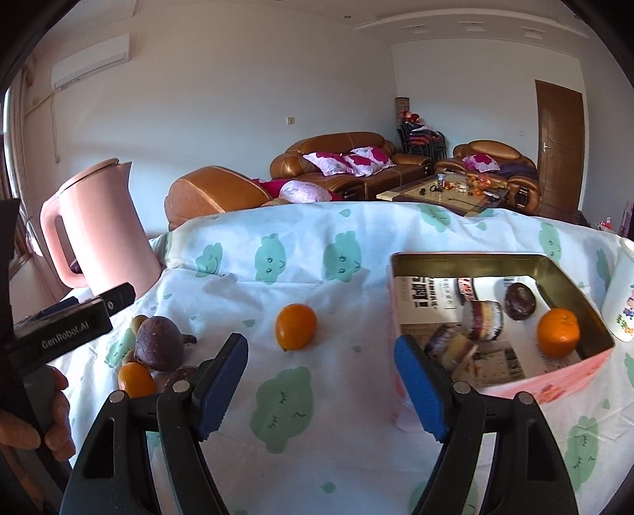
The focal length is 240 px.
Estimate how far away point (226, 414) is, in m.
0.147
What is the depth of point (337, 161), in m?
2.219
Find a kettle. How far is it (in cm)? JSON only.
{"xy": [113, 251], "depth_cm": 25.7}
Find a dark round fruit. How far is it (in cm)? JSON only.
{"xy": [520, 303], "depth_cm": 17.0}
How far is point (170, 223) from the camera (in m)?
1.732
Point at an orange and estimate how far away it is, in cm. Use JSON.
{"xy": [296, 324], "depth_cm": 19.1}
